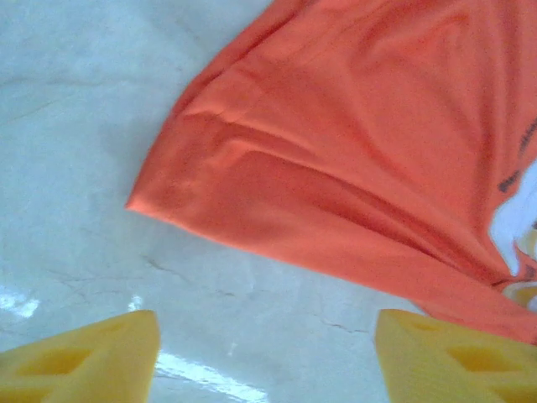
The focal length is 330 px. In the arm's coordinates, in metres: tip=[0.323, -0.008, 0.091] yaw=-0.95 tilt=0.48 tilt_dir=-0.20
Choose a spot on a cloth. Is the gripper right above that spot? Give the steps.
Cloth: pixel (351, 143)
Where the gripper would land: (212, 257)
Error right in the picture ≈ 0.074 m
Error up in the picture ≈ 0.055 m
Picture right, in the arm's axes = (cos(yaw), sin(yaw)) = (cos(-0.95), sin(-0.95)) = (0.582, -0.813)
Picture up, in the arm's axes = (-sin(yaw), cos(yaw)) = (0.813, 0.582)
Move = error right × picture right + error up × picture up = 0.074 × (0.582, -0.813) + 0.055 × (0.813, 0.582) = (0.088, -0.028) m
Target = tip + move = (0.323, -0.008) + (0.088, -0.028) = (0.411, -0.036) m
Distance to move = √(0.088² + (-0.028)²) = 0.092 m
Lined up (within 0.02 m)? 0.092 ≥ 0.02, so no
